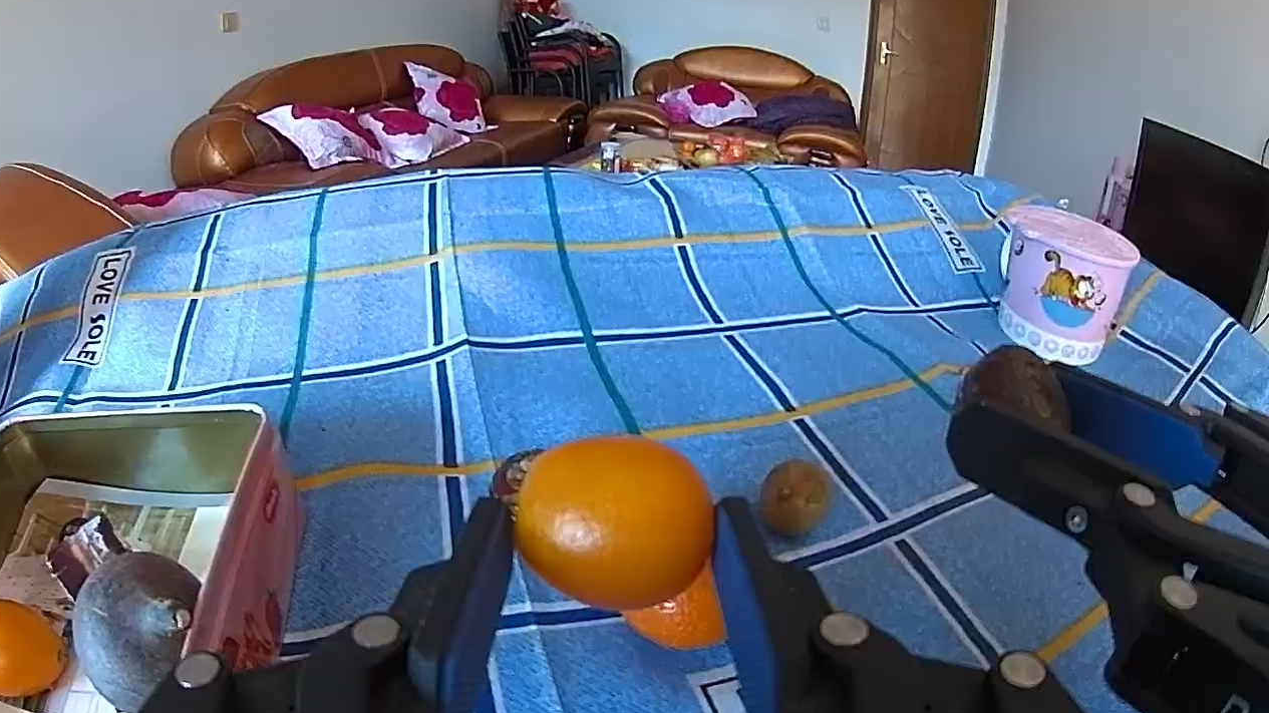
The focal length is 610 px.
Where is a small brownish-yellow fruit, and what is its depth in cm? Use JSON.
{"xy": [796, 496], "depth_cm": 20.5}
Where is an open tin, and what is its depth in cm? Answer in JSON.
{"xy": [124, 422], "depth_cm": 18.6}
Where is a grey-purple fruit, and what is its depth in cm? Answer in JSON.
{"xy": [134, 626], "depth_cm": 11.1}
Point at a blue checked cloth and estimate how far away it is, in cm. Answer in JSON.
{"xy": [587, 317], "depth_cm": 33.1}
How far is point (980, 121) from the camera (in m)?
3.538
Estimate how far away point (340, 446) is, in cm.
24.5
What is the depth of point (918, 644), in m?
0.167
